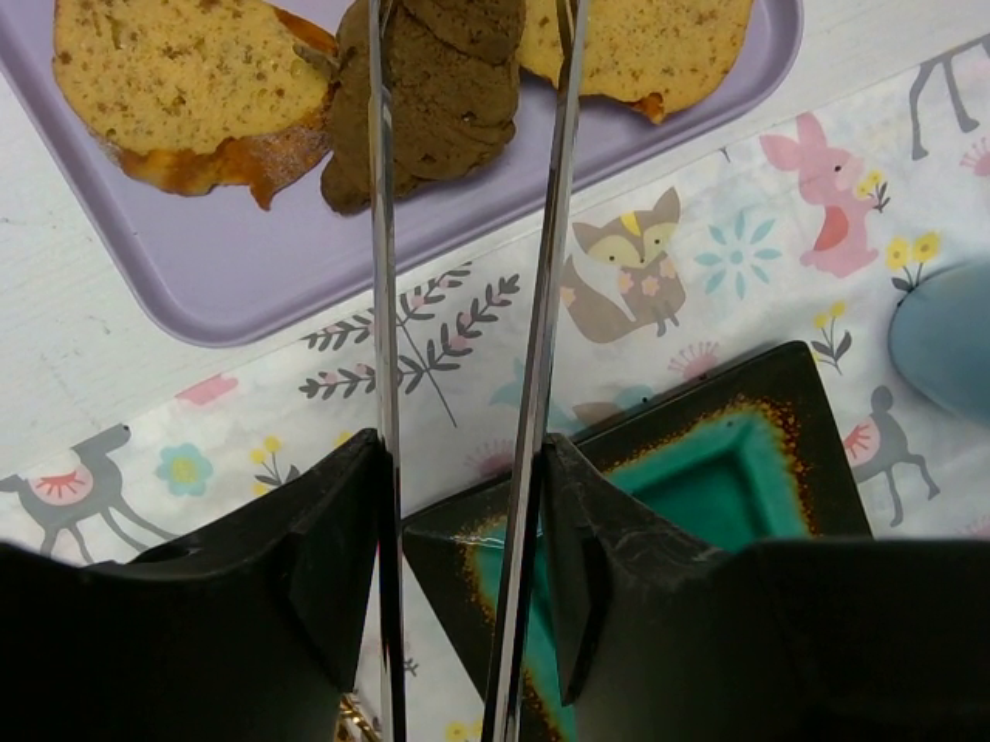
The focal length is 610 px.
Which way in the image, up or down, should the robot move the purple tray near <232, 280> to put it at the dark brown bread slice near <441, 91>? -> up
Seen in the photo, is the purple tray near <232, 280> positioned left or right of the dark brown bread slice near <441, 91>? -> left
